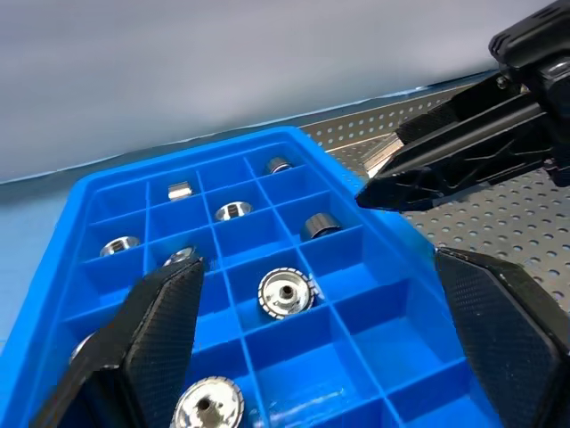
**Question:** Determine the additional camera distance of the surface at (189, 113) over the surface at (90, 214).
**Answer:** It's 8.3 inches deeper.

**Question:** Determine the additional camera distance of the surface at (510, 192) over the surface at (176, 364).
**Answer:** It's 11.2 inches deeper.

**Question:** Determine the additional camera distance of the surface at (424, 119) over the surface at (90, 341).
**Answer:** It's 5.0 inches deeper.

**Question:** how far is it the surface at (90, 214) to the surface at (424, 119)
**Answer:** 10.5 inches

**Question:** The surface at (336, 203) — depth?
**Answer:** It's roughly 11.1 inches from the lens.

